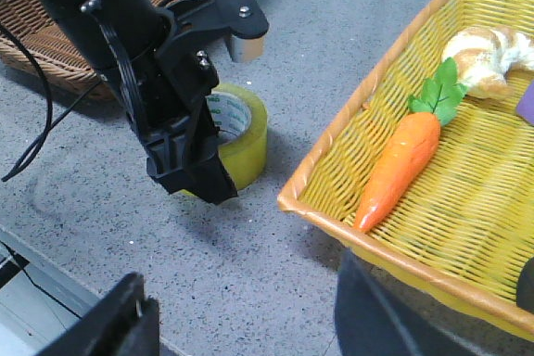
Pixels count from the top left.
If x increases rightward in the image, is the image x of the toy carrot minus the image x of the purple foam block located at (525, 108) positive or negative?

negative

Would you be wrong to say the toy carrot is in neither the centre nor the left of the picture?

no

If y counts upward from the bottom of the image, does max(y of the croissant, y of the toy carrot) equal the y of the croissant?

yes

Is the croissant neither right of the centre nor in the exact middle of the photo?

no

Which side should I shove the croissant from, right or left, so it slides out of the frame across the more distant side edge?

right

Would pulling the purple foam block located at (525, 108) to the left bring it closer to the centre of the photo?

yes

